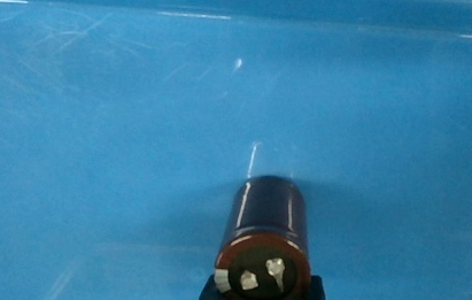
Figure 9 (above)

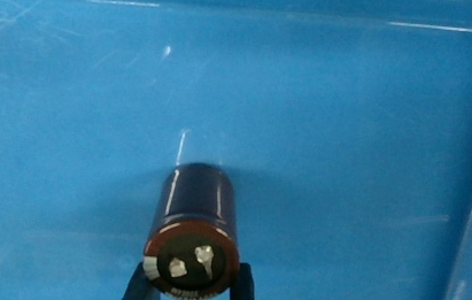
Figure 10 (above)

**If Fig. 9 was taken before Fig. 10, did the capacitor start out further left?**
no

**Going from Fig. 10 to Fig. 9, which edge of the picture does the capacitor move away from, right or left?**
left

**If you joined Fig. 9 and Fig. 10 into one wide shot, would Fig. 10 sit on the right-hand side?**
yes

